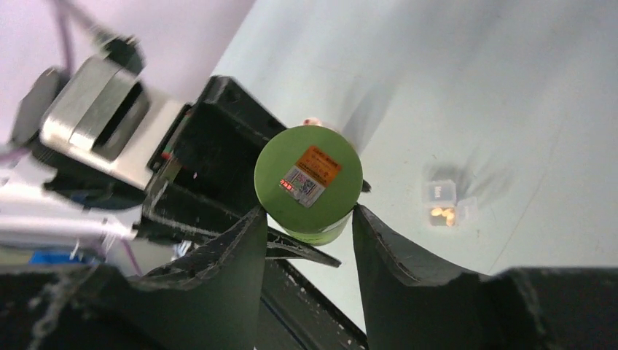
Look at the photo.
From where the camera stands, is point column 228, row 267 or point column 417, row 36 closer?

Out of point column 228, row 267 and point column 417, row 36, closest to the camera is point column 228, row 267.

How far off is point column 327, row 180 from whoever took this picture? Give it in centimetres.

From the viewpoint of this photo, point column 327, row 180 is 13.3 centimetres away.

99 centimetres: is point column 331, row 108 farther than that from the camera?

No.

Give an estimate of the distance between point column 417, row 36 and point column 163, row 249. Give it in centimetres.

In the real scene, point column 417, row 36 and point column 163, row 249 are separated by 61.3 centimetres, point to point.

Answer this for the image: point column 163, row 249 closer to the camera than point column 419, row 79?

No.

